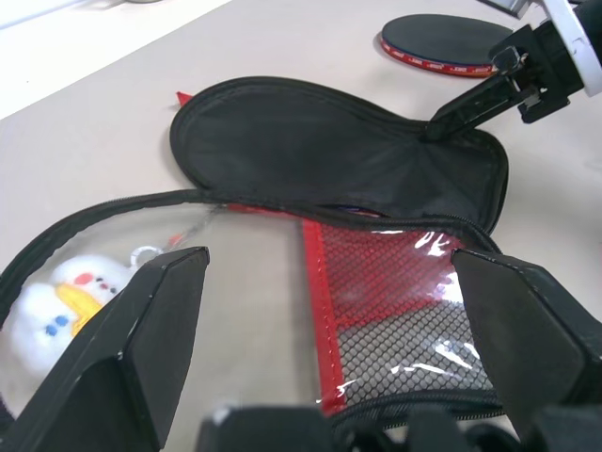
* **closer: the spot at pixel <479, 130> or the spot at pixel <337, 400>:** spot at pixel <337, 400>
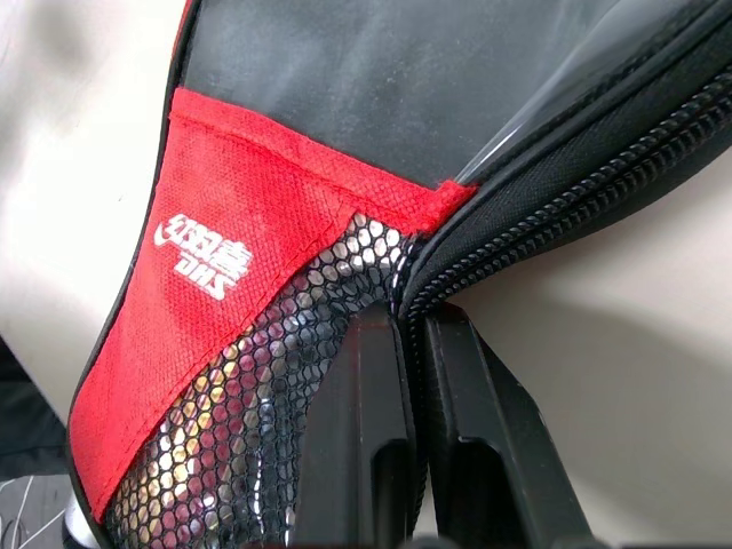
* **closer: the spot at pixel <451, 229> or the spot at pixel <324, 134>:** spot at pixel <451, 229>
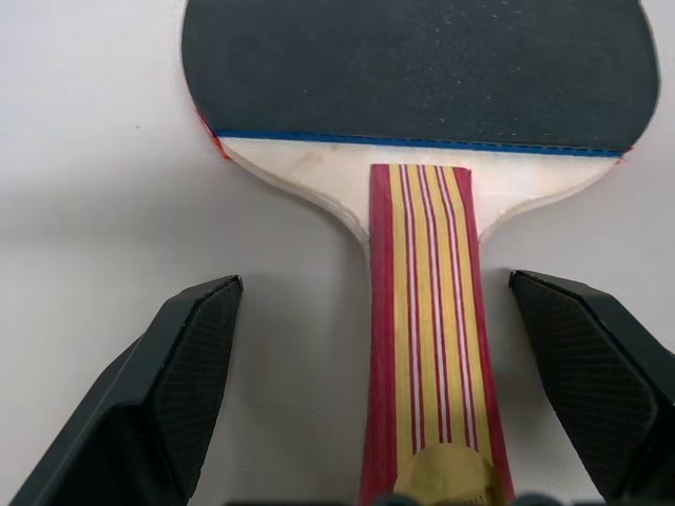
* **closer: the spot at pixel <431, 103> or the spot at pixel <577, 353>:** spot at pixel <577, 353>
